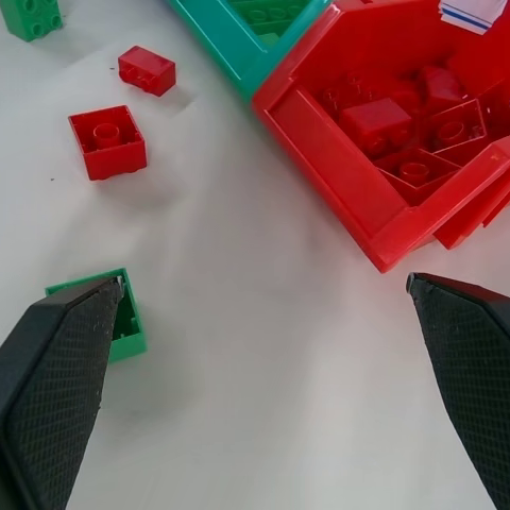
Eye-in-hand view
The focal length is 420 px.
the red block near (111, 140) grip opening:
3 cm
